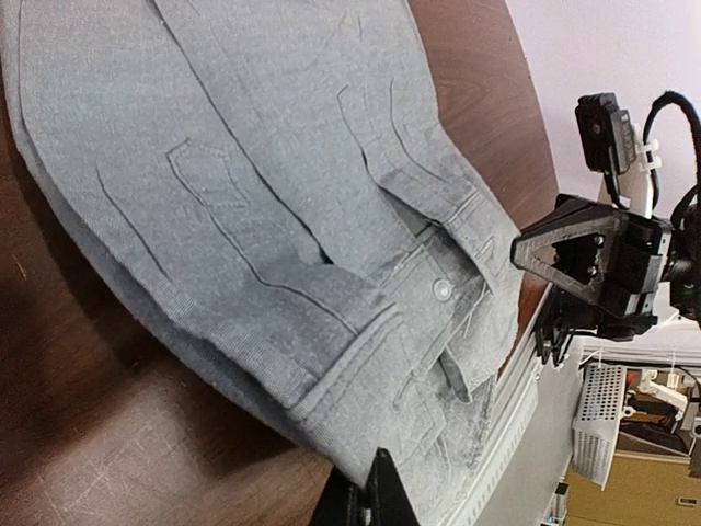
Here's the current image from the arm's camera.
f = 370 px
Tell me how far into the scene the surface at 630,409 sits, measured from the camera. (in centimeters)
100.2 cm
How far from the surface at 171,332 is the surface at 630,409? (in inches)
56.3 in
